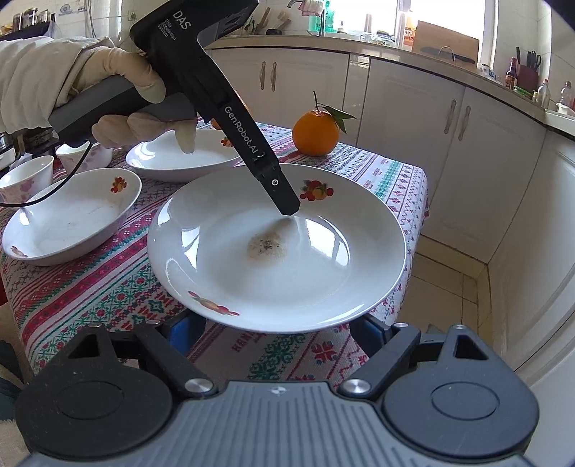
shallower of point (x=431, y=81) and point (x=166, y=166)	Point (x=166, y=166)
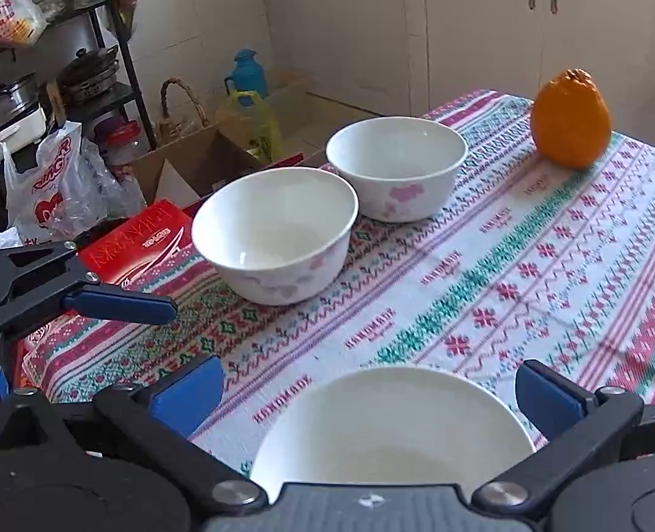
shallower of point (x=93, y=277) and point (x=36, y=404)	Point (x=36, y=404)
